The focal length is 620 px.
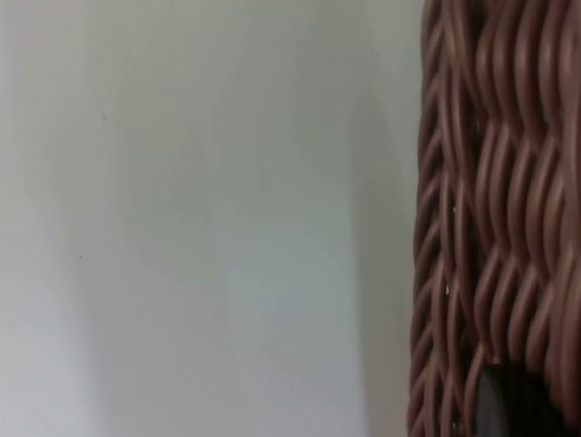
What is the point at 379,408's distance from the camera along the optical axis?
247 millimetres

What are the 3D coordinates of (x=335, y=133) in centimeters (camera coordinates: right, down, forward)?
(1.6, -3.1, 22.3)

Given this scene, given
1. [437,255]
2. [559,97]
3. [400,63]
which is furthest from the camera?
[400,63]

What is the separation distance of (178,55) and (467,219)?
0.369 ft

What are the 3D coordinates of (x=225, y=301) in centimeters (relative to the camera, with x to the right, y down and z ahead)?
(-2.2, 2.8, 21.1)

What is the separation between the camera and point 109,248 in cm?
19.1

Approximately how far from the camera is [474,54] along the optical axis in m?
0.116

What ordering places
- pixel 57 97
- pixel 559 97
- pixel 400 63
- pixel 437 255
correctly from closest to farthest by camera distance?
pixel 559 97
pixel 437 255
pixel 57 97
pixel 400 63

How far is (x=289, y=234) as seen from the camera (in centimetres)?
21.9

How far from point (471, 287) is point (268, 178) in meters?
0.104

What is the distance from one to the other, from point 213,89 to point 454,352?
0.117m

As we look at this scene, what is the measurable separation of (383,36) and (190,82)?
7.5cm

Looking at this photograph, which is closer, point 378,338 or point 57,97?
point 57,97

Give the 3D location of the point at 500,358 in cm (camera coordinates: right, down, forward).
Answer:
(3.7, 2.4, 10.7)

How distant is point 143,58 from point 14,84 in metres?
0.037

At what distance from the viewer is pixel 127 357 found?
0.648 ft

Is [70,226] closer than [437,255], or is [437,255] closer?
[437,255]

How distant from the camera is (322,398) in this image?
0.234m

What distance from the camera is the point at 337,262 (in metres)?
0.230

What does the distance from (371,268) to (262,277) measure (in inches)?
1.82

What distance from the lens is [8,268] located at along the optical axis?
0.179 metres

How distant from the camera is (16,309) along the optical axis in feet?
0.594

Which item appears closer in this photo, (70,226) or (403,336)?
(70,226)
